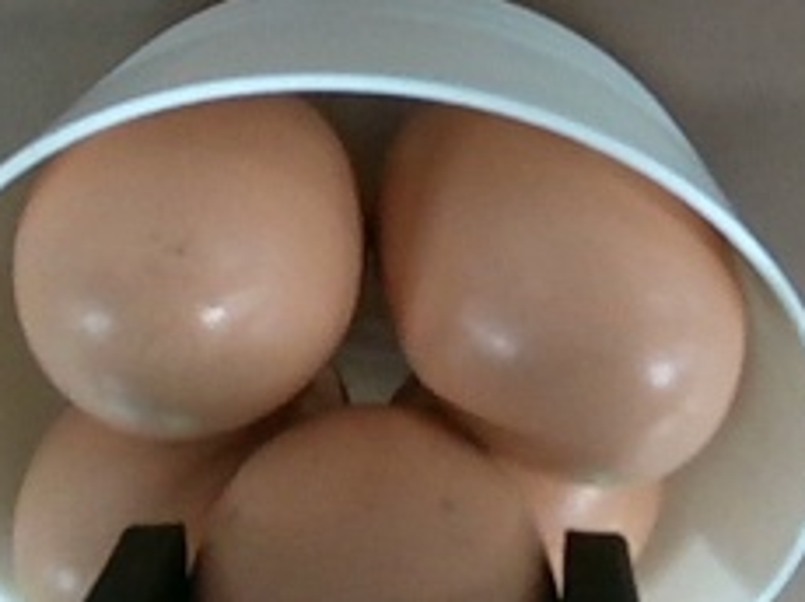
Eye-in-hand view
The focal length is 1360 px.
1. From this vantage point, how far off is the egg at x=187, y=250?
~153 mm
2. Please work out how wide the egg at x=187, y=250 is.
~40 mm
